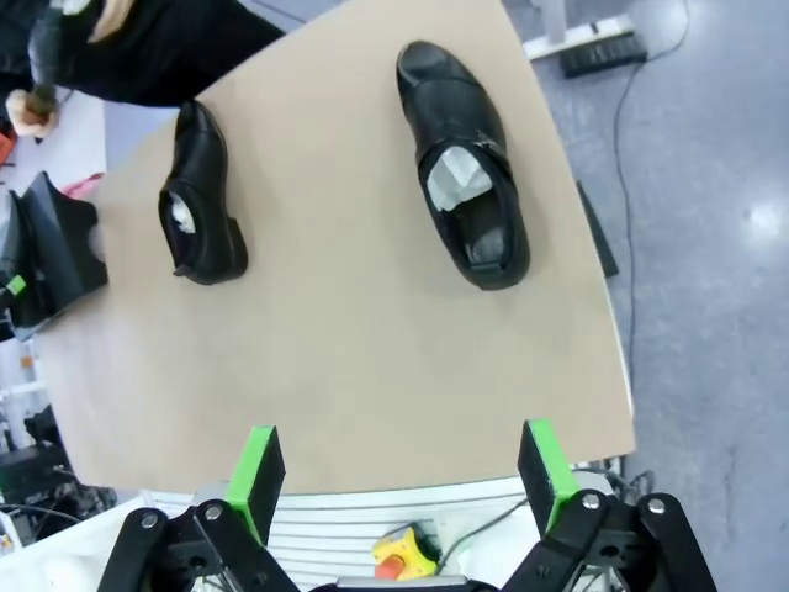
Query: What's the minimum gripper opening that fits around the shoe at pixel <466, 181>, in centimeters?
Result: 7.7 cm.
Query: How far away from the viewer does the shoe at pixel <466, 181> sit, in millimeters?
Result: 378 mm.
